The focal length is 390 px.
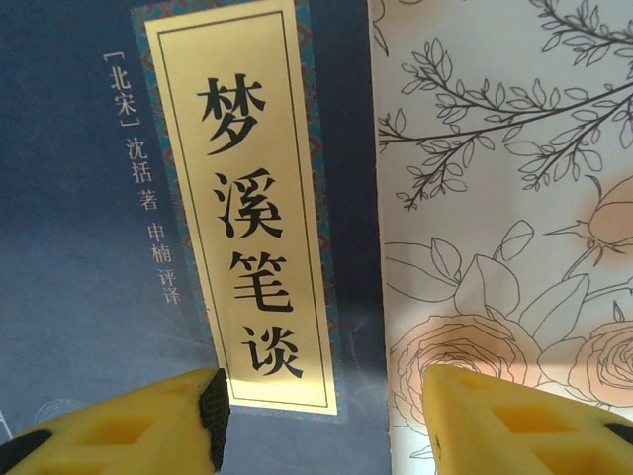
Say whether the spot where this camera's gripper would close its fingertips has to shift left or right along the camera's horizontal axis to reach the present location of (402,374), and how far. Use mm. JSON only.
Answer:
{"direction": "right", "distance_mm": 21}

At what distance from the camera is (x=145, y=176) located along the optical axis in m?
0.085

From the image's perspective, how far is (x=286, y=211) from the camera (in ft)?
0.270

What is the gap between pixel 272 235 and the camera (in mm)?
85

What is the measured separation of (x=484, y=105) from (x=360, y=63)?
0.094ft

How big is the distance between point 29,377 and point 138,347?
0.041m

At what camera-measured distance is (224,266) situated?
89 mm

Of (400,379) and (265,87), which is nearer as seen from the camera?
(265,87)

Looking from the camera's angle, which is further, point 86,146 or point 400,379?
point 400,379

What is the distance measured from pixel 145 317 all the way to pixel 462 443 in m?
0.078

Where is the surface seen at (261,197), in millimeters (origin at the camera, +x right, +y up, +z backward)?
(-12, 8, -82)

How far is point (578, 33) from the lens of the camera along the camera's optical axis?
7.4cm

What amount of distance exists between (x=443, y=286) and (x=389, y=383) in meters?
0.032

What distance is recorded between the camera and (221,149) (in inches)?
3.14

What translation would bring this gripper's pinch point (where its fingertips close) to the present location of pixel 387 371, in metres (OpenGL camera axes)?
(0.015, 0.003, -0.001)

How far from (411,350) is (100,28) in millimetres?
102

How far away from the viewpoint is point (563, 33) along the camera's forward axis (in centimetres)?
7.4

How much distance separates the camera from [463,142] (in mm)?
83

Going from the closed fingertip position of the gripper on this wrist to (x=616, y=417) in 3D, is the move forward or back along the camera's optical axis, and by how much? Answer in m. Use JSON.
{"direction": "back", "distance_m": 0.028}

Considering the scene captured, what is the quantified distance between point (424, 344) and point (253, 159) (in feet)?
0.209

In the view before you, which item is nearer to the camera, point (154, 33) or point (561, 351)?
point (154, 33)

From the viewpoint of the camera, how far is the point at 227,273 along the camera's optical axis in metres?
0.090

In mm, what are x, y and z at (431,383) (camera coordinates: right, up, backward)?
(25, -33, -86)

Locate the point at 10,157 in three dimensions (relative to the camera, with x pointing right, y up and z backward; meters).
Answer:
(-0.072, 0.019, -0.089)

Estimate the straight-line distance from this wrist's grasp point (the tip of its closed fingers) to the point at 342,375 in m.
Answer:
0.005
